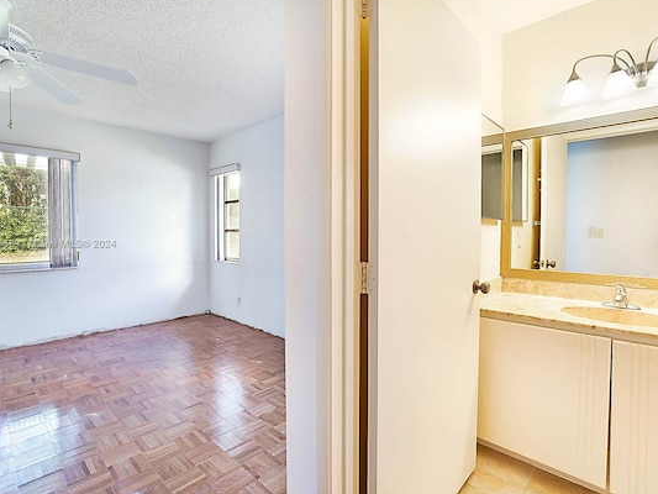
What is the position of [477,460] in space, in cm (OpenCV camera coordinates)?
(77, 110, 167)

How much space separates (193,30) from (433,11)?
163 cm

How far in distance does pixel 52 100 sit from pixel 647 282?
15.8ft

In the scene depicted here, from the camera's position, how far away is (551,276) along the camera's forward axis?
1858 mm

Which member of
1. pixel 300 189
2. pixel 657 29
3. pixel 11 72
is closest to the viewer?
pixel 300 189

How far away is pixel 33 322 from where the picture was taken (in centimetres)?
371

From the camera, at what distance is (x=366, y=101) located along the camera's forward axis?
99 cm

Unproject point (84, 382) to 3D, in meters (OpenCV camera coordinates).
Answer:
(-1.94, 1.08, 2.82)

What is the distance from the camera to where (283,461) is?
1777 mm

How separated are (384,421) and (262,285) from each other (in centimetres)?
320

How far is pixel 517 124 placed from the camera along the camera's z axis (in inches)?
78.3

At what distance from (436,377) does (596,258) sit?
126 cm

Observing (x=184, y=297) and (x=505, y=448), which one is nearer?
(x=505, y=448)

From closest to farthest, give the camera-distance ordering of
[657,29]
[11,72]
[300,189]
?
1. [300,189]
2. [657,29]
3. [11,72]

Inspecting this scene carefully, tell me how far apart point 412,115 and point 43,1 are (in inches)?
85.8

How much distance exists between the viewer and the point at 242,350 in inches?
137

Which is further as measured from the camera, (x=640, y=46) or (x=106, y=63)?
(x=106, y=63)

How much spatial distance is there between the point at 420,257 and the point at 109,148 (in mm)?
4280

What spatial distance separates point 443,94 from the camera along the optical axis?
1.20m

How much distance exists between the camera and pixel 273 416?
2.22 m

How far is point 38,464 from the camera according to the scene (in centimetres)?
183

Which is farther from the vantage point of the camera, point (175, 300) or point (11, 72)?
point (175, 300)

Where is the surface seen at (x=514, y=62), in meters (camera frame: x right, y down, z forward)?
(1.16, -1.16, 1.99)
